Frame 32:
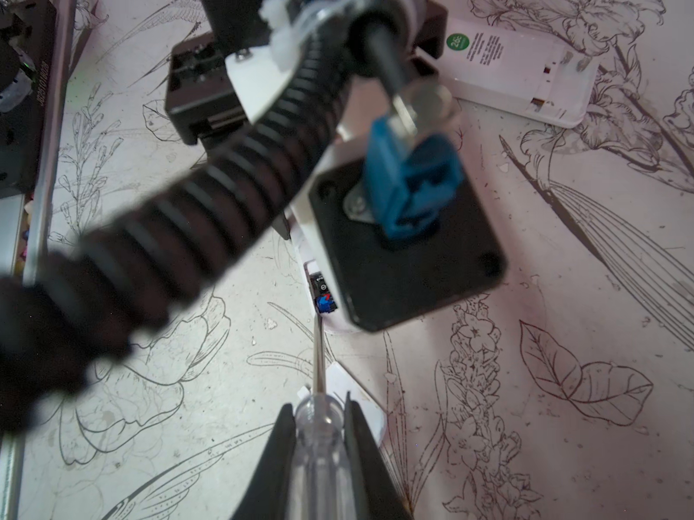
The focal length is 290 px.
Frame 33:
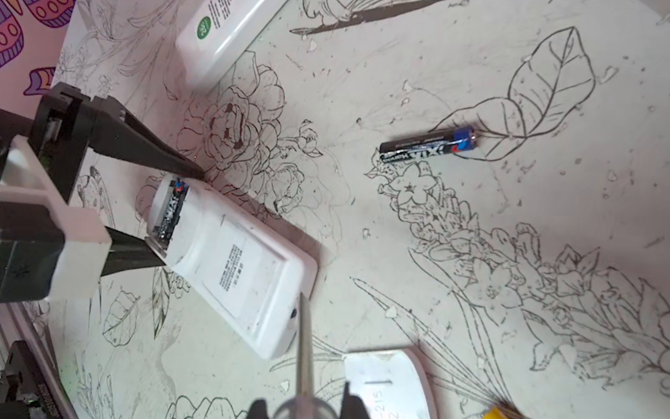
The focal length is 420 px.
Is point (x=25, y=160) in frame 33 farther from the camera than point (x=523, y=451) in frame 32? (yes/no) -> Yes
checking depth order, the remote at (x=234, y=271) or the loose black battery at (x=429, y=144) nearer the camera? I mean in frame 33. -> The loose black battery
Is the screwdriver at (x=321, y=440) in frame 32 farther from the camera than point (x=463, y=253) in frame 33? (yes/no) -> No
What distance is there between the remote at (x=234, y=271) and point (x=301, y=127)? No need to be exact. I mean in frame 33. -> 87 millimetres
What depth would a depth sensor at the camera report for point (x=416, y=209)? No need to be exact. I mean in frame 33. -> 199 millimetres
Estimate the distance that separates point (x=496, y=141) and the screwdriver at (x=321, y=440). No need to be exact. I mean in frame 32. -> 212 millimetres
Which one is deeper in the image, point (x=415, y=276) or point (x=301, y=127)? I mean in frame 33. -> Point (x=301, y=127)
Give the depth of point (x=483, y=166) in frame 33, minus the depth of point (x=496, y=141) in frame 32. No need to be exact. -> -29 millimetres
